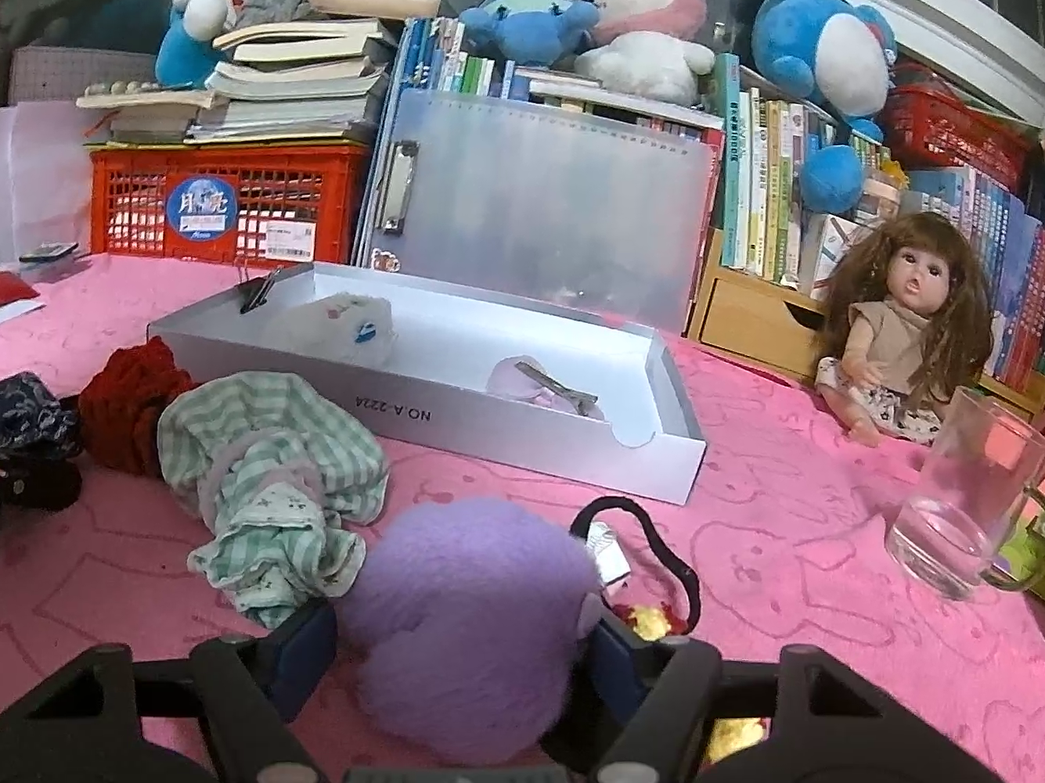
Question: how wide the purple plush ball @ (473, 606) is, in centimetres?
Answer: 5.3

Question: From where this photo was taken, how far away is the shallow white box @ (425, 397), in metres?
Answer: 0.267

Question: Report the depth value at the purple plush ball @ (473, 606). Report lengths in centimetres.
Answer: 12.3

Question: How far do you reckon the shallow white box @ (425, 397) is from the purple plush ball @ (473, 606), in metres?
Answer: 0.158

